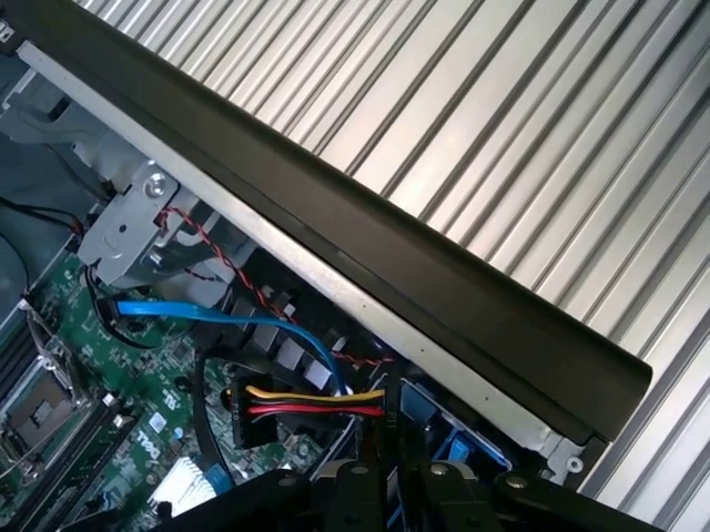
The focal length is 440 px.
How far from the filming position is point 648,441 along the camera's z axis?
28.2cm

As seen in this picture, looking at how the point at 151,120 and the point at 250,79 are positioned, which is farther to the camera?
the point at 250,79

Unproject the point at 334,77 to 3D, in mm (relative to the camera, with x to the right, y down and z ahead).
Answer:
(-19, -184, 411)

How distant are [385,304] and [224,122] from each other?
0.122 meters

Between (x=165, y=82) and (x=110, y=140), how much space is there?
121 mm

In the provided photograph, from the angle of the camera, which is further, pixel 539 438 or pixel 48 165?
pixel 48 165

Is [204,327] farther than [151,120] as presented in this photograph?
Yes

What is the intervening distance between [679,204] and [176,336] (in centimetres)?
39.8

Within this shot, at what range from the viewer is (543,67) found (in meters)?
0.360

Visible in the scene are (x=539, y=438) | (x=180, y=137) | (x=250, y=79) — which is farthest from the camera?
(x=250, y=79)

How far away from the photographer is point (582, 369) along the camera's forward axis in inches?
5.77

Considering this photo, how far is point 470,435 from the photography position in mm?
180

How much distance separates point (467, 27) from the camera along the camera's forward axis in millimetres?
386

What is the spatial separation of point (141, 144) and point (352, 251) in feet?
0.429

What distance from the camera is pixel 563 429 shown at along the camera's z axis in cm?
14.5

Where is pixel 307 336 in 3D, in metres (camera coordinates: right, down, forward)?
(-0.024, 0.033, 0.223)

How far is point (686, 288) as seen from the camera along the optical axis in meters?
0.296

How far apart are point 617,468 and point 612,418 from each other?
0.186 m

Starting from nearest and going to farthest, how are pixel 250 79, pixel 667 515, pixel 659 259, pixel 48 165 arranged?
1. pixel 667 515
2. pixel 659 259
3. pixel 48 165
4. pixel 250 79

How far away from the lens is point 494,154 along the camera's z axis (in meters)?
0.354

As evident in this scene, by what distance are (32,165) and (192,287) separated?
15.4 cm

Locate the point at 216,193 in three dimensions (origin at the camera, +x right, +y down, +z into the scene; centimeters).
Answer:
(-6.4, -3.6, 20.3)

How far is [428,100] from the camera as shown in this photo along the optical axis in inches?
14.96
